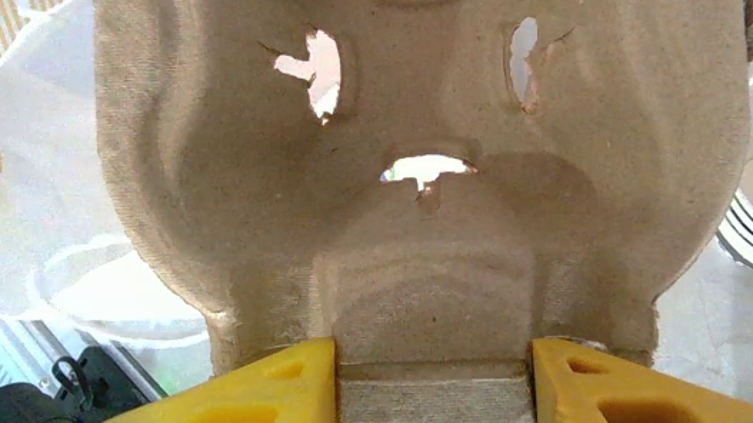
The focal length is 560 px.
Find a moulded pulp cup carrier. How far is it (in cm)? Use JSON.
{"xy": [422, 73], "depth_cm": 12.8}
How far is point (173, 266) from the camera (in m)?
0.089
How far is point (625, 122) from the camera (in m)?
0.096
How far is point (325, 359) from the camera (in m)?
0.083
